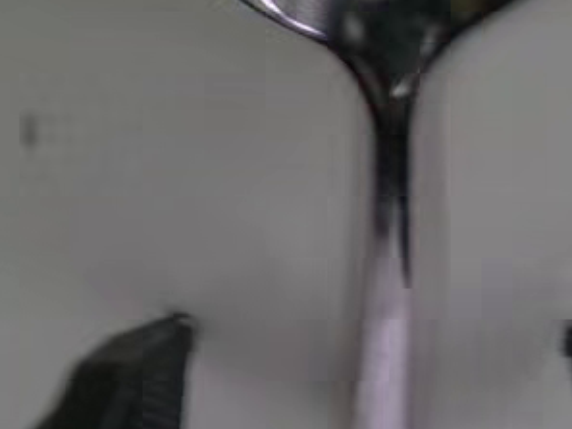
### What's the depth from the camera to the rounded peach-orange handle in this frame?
I don't see the rounded peach-orange handle anywhere in the frame.

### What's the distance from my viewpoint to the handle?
Its depth is about 4 inches.

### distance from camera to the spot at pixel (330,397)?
The spot at pixel (330,397) sits about 4 inches away.

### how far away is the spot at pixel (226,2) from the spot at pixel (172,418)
Best guess: 2 inches.

